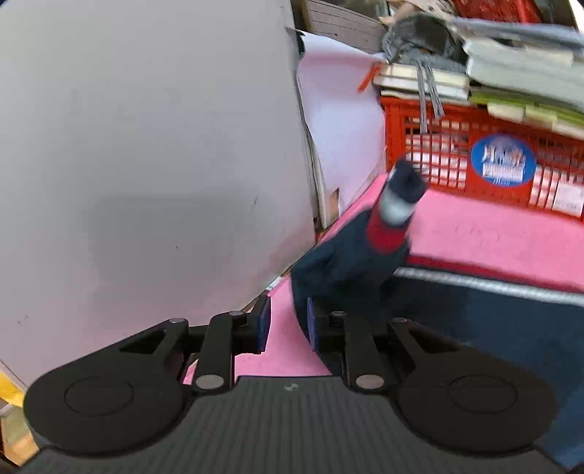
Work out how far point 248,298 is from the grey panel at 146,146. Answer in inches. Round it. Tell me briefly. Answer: Approximately 6 in.
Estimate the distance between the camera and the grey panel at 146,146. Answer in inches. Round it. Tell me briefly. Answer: The depth is 5 in.
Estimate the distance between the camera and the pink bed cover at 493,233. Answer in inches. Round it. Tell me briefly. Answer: It's 10 in away.
